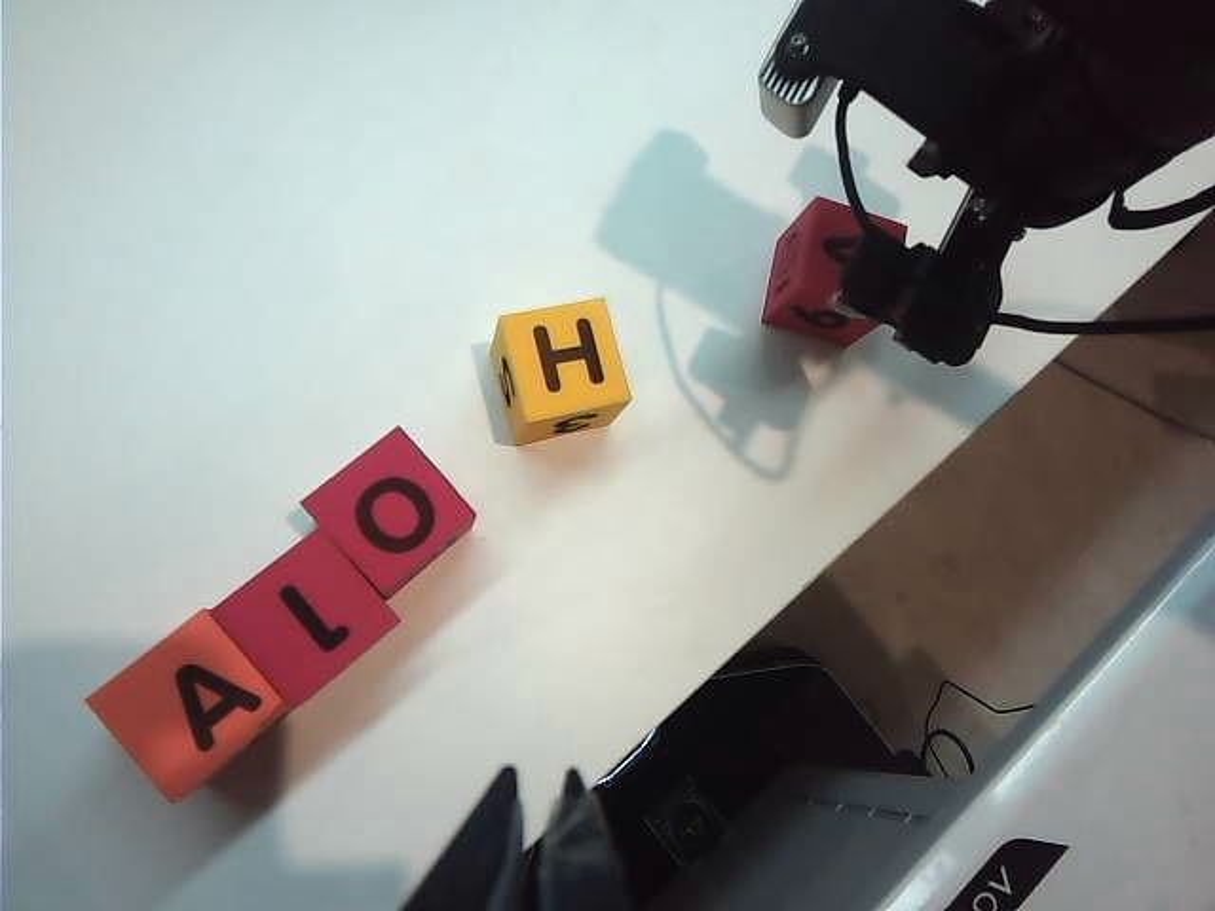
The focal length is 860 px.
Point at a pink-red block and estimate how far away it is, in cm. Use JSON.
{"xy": [390, 511], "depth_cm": 35.7}
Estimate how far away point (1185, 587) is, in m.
0.50
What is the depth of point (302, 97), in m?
0.44
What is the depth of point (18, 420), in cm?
38.1
